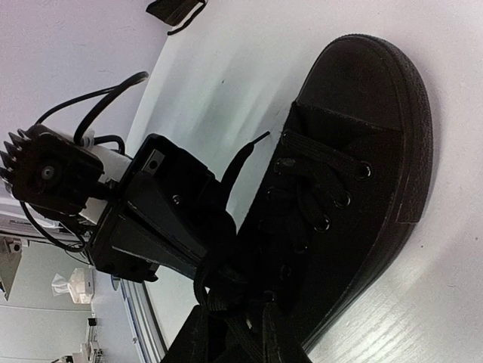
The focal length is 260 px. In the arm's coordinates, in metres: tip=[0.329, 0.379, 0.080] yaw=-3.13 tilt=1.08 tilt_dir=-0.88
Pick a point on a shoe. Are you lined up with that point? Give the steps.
Shoe: pixel (337, 206)
Spot straight below the gripper: (307, 297)
Offset right in the image ≈ 0.023 m
Offset up in the image ≈ 0.044 m
Image right, in the arm's axes = (cos(yaw), sin(yaw)) = (cos(-3.13), sin(-3.13)) = (-1.000, -0.012)
Image up, in the arm's axes = (-sin(yaw), cos(yaw)) = (0.012, -1.000)
Move = offset right × image right + offset up × image up = 0.023 × (-1.000, -0.012) + 0.044 × (0.012, -1.000) = (-0.022, -0.044) m
Goal = tip + move = (0.329, 0.379) + (-0.022, -0.044) = (0.307, 0.335) m
Distance to move = √((-0.022)² + (-0.044)²) = 0.049 m
Lined up (within 0.02 m)? 0.049 ≥ 0.02, so no
